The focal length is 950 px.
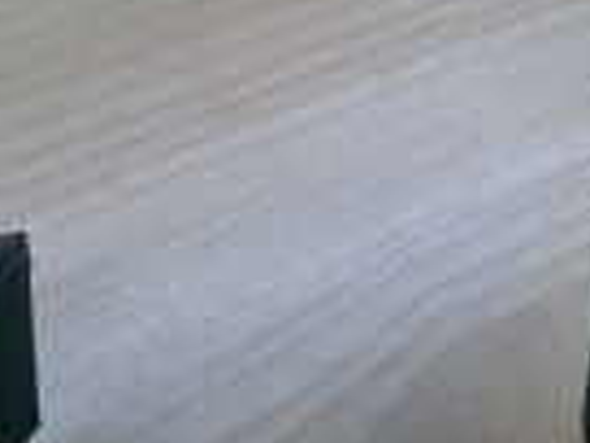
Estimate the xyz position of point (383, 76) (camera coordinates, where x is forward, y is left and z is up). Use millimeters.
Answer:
(151, -14, 23)

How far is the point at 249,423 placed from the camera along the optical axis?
0.387 ft

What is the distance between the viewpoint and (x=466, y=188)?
14.1 centimetres

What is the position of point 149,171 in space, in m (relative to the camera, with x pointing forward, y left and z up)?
(0.137, 0.021, 0.007)

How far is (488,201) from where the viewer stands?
14.0cm

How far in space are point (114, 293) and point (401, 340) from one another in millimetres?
39

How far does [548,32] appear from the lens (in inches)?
6.29

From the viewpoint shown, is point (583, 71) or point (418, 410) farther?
point (583, 71)

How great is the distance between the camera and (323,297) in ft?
0.422

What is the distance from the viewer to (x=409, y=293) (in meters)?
0.130

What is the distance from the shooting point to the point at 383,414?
0.120m

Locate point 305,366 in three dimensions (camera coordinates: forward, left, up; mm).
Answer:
(123, -1, -19)

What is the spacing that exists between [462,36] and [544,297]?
48mm

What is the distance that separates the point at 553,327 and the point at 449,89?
0.042m

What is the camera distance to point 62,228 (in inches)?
5.11

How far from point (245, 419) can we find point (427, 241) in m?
0.037

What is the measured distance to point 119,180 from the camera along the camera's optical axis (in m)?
0.135

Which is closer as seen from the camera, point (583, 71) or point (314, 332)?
point (314, 332)

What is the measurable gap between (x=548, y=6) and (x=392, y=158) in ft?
0.144
